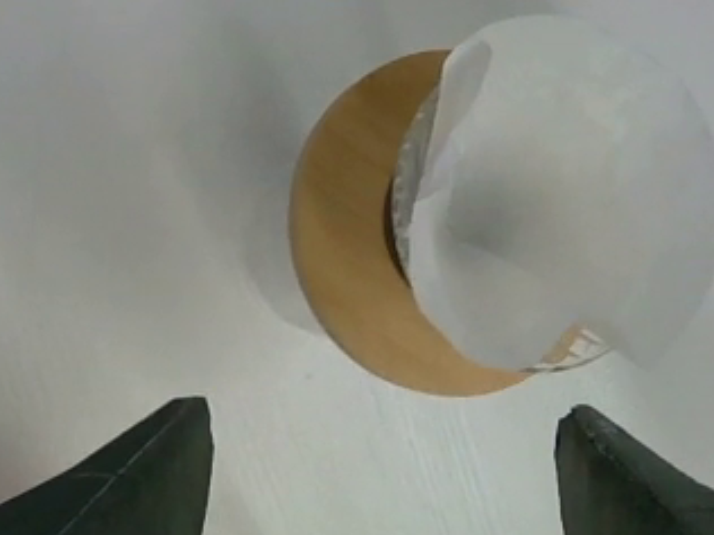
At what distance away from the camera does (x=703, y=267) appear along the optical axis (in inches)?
10.24

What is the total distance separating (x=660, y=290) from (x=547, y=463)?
245 mm

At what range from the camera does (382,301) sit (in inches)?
11.66

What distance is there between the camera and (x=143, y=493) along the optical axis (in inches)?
4.33

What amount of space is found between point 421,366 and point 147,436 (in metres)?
0.182

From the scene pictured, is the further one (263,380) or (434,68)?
(263,380)

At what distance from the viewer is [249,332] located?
425mm

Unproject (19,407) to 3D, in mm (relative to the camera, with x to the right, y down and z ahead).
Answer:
(-148, 62, 387)

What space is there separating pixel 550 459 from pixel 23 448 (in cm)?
27.2

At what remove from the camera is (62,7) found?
0.402m

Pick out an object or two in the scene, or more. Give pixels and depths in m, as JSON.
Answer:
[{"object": "dripper", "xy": [344, 235], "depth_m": 0.293}]

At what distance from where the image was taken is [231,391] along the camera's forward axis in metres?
0.420

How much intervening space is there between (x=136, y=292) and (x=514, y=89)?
224 millimetres

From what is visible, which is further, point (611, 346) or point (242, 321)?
point (242, 321)

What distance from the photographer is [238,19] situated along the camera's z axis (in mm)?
430

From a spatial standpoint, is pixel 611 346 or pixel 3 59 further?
pixel 3 59

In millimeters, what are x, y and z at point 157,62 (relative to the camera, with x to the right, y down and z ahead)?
(-92, -95, 416)

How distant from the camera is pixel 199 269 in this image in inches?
16.45
